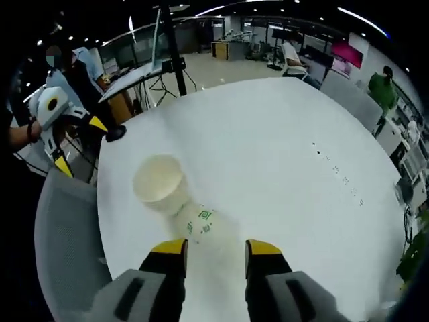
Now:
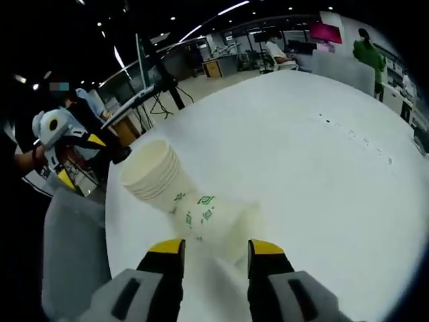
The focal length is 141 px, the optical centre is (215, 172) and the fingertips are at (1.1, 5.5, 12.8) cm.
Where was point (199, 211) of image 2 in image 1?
[199, 224]
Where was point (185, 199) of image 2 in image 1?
[186, 210]
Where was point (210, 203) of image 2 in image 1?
[209, 219]
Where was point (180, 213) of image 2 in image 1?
[181, 220]
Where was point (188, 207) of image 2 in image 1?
[190, 218]
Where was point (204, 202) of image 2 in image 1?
[204, 217]
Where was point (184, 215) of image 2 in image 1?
[185, 223]
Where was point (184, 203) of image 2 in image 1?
[185, 213]
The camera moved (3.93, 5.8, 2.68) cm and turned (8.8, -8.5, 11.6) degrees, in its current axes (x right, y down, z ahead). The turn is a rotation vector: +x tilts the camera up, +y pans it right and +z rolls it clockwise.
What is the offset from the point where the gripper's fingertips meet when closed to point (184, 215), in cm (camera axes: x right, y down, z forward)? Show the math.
In image 1: (185, 223)
Lens distortion: too large to triangulate
Depth: about 14.4 cm
Right of the camera: about -3.4 cm
Down from the camera: about 4.7 cm
From the fingertips = (right, down, depth) - fingertips = (-3.4, 4.7, 14.4) - (1.1, 5.5, 12.8) = (-4.5, -0.8, 1.6) cm
Between the fingers? no
